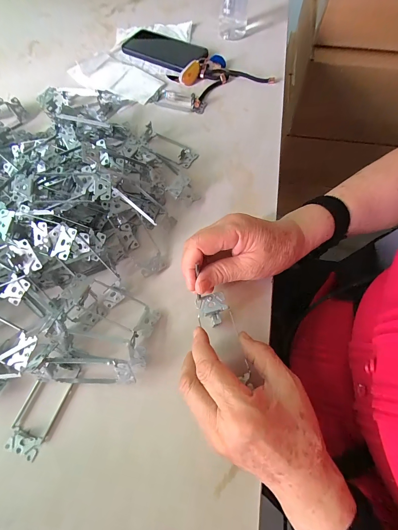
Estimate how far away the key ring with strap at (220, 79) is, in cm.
47.2
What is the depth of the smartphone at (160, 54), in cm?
51.3
